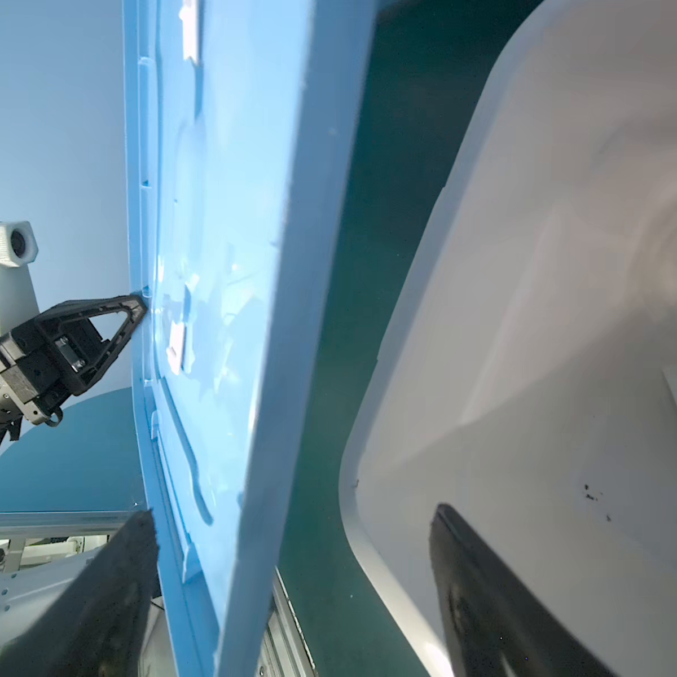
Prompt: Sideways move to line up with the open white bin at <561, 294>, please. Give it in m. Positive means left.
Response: -0.15

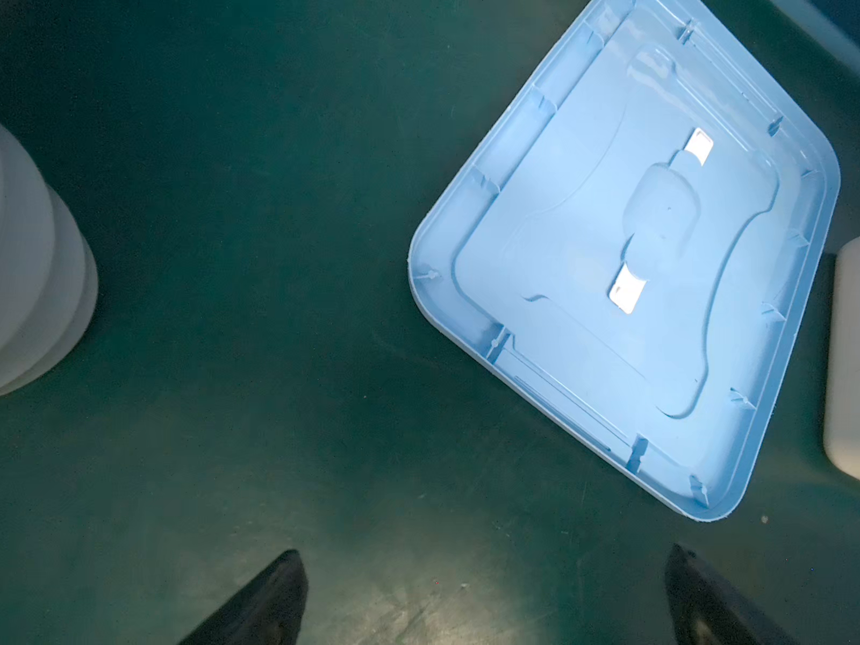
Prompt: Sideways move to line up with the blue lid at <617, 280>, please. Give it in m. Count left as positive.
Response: -0.09

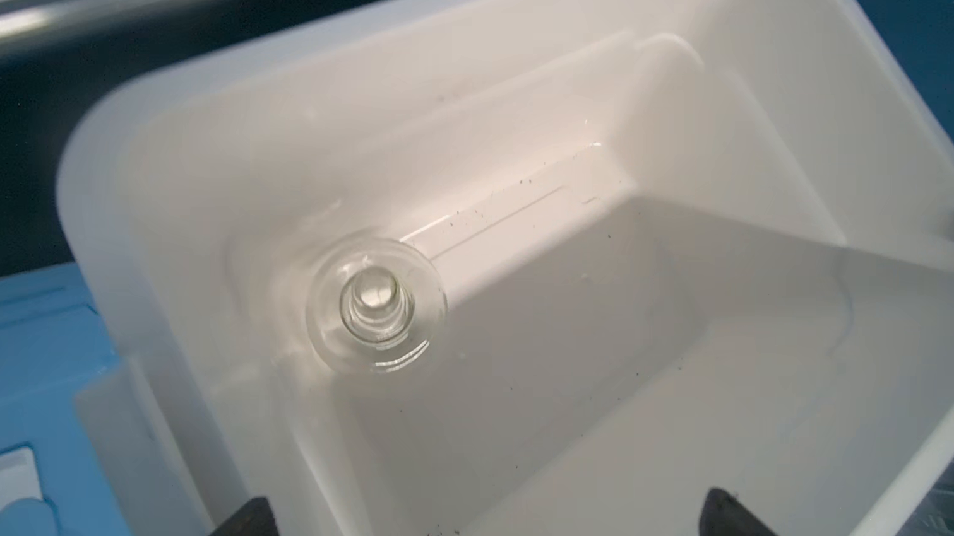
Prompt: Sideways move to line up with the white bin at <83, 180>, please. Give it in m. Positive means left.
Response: +0.10

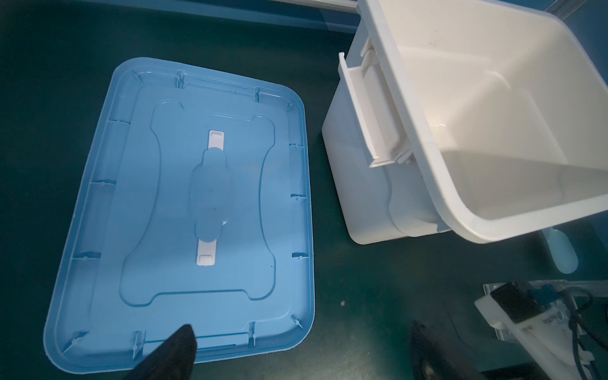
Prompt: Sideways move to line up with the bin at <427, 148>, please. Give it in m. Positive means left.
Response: -0.09

